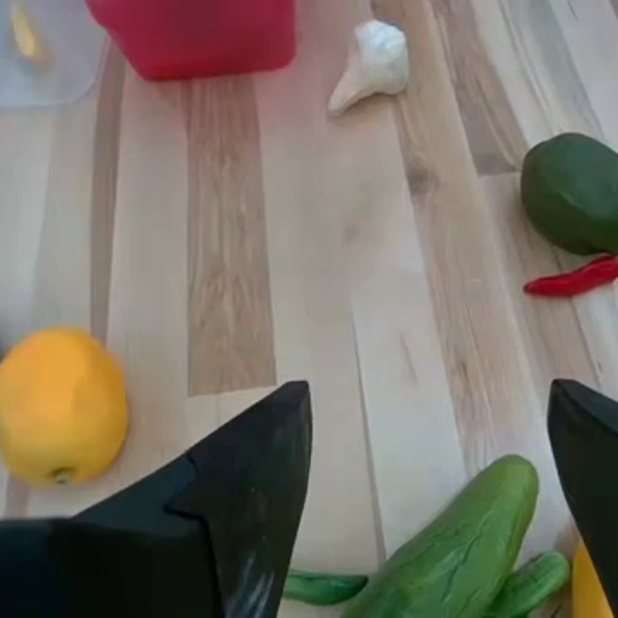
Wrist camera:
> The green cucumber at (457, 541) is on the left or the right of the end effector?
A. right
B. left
A.
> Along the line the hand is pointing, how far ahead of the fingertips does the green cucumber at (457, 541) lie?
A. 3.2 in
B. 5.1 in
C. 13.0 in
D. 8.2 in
A.
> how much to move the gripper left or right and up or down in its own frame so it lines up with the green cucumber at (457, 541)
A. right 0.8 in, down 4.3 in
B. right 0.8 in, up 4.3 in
A.
